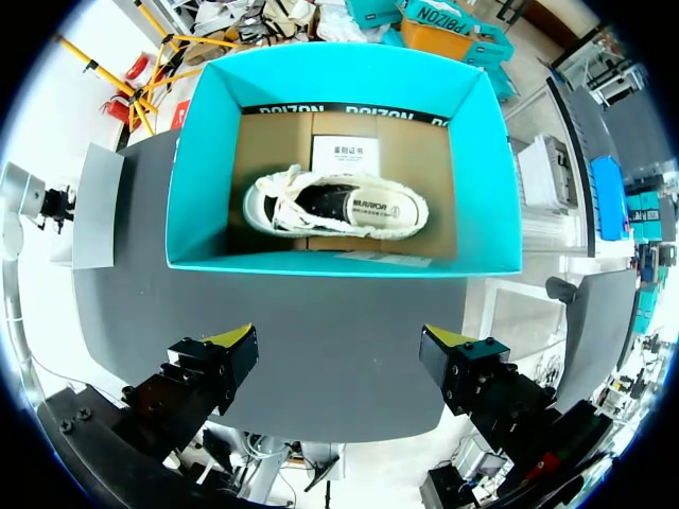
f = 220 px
The depth of the white printed card at (x=350, y=154) is 346 millimetres.
The distance from the camera to point (x=349, y=369) exceeds that to point (x=471, y=230) by 51 millimetres.
Measured from the camera, point (x=172, y=300) is 347 millimetres away.
The range from the camera to point (x=248, y=264) is 212 millimetres.
Looking through the camera, point (x=267, y=138) is about 342 millimetres away.
Straight-line distance, the white printed card at (x=350, y=154) to point (x=172, y=300): 437 millimetres.
